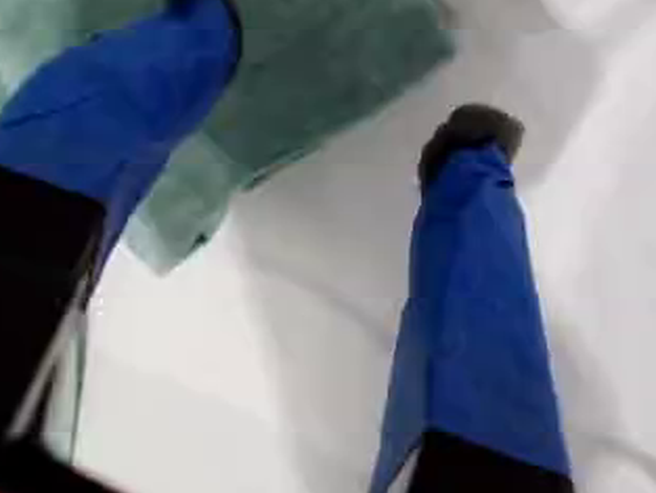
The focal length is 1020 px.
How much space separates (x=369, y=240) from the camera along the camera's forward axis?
259 mm

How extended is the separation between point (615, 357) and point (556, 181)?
0.159 feet

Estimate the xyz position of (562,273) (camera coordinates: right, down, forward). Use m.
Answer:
(0.056, 0.007, 0.242)

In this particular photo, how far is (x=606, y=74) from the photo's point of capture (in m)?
0.215

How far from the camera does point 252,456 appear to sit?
12.17 inches

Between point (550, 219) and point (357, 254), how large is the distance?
2.05 inches

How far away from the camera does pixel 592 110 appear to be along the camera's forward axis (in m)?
0.221

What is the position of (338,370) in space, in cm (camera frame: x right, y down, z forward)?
(0.3, 3.4, 28.3)

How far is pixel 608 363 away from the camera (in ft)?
0.817

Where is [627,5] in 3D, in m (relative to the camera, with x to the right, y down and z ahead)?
(0.062, -0.050, 0.206)

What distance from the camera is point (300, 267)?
27.2 centimetres

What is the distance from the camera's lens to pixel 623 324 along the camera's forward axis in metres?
0.242

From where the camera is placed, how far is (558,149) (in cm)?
22.9

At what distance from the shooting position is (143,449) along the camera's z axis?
32.4 centimetres
